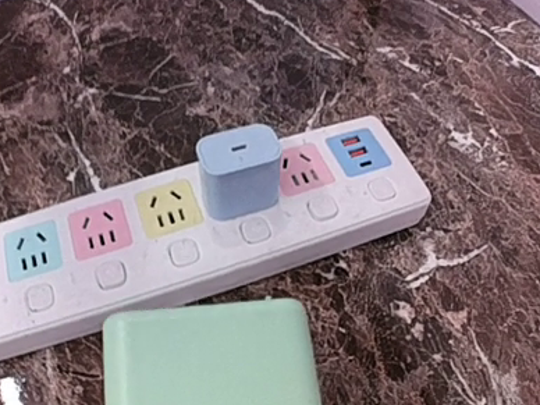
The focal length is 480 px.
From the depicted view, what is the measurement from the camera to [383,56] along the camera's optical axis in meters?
0.41

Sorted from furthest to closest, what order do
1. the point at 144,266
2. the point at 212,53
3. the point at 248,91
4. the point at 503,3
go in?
the point at 503,3 → the point at 212,53 → the point at 248,91 → the point at 144,266

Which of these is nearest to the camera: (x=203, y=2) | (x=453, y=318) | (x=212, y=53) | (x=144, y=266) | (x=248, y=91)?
(x=144, y=266)

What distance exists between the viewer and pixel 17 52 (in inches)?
15.75

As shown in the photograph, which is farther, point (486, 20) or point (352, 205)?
point (486, 20)

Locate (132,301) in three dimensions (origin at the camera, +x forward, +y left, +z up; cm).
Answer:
(23.9, 7.2, -5.2)

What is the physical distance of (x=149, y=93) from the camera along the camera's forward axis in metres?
0.37

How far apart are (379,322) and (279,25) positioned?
0.29 metres

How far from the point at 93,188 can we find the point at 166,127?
7.3 cm

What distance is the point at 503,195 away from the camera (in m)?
0.33

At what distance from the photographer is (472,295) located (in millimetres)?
285

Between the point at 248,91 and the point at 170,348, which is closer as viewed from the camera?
the point at 170,348

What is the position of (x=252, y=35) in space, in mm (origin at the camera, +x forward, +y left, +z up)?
(419, 14, 152)

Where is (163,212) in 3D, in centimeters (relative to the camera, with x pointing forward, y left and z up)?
(27.0, 6.1, -0.5)

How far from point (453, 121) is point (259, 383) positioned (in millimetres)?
343

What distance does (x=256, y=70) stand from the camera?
0.39m

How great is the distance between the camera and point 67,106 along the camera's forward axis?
1.173ft

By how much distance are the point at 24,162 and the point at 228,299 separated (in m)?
0.19

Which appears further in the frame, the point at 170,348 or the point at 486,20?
the point at 486,20

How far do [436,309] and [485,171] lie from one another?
12.7 centimetres

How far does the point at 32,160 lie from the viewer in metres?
0.33

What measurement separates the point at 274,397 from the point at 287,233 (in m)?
0.19

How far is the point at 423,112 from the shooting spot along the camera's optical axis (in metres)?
0.38
